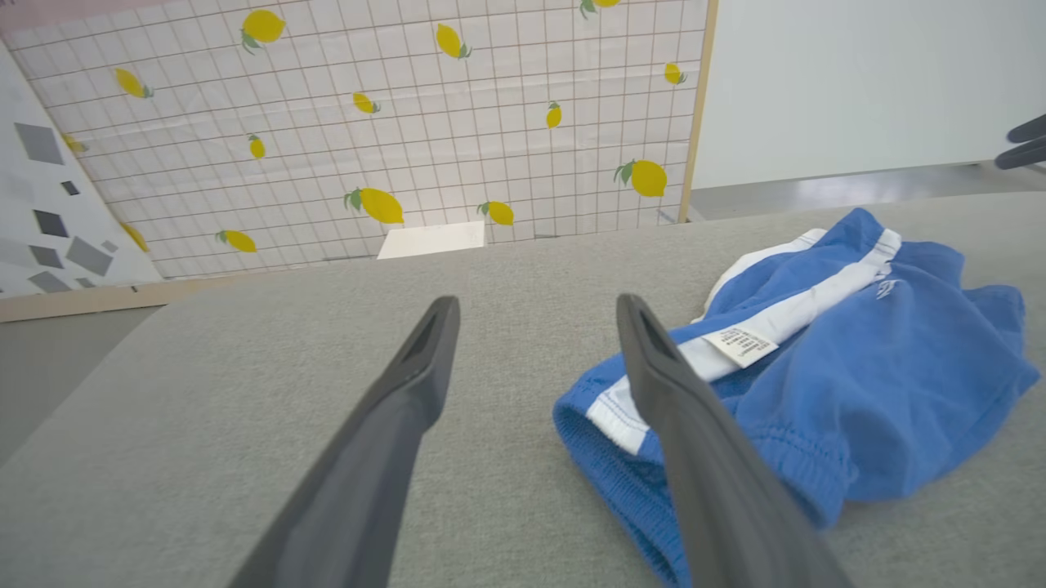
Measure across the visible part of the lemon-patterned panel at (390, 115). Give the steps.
Actual size ~ 124.4 cm
Opposite edges: (77, 150), (698, 81)
Apparent size = sqrt((698 - 77)**2 + (150 - 81)**2) = 625 px
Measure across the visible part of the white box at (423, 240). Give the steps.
Actual size ~ 22.7 cm
Opposite edges: (382, 245), (484, 234)
Apparent size = sqrt((484 - 382)**2 + (245 - 234)**2) = 103 px
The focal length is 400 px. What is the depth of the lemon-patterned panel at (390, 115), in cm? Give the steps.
Distance = focal length * actual size / apparent size = 400 * 124.4 / 625 = 79.6 cm
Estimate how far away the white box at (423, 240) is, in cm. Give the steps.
Distance = focal length * actual size / apparent size = 400 * 22.7 / 103 = 88.2 cm
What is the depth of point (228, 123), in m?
0.759
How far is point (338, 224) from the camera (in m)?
0.899
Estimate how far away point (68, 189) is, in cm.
80.5
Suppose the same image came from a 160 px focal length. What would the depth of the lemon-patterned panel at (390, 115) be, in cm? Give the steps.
Distance = focal length * actual size / apparent size = 160 * 124.4 / 625 = 31.8 cm
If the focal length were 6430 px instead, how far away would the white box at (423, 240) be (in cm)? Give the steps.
Distance = focal length * actual size / apparent size = 6430 * 22.7 / 103 = 1417.1 cm
